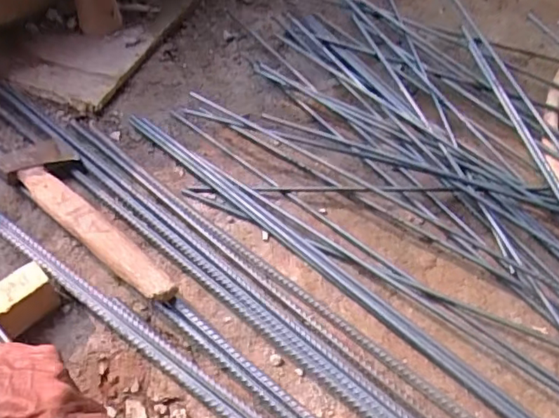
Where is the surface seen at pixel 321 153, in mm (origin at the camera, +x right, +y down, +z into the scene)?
(54, -70, 710)

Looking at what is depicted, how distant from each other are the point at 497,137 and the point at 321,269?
0.328m

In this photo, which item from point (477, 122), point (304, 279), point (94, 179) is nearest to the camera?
point (304, 279)

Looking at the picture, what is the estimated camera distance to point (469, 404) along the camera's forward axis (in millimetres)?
541

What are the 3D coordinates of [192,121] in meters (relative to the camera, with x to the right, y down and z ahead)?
(-0.115, -0.116, 0.741)

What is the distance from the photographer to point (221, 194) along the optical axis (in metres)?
0.687

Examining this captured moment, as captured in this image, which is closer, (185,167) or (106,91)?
(185,167)

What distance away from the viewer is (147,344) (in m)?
0.541

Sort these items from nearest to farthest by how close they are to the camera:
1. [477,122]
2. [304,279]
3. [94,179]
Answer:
1. [304,279]
2. [94,179]
3. [477,122]

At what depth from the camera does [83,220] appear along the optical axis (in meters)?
0.592

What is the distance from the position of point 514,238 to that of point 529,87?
28.3cm

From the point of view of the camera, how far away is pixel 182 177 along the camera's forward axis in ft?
2.289

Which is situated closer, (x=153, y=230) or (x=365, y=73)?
(x=153, y=230)

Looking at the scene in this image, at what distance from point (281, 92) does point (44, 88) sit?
0.327 meters

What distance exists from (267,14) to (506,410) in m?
0.680

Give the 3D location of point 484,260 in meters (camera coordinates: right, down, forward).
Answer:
(0.236, 0.059, 0.645)

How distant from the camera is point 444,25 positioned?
90.6 centimetres

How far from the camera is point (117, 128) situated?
2.430ft

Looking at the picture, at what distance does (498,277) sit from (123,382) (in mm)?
423

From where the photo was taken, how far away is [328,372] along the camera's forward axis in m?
0.545

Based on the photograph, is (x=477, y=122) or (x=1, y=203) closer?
(x=1, y=203)

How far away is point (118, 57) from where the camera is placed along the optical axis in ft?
2.638

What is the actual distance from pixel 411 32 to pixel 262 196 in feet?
1.368
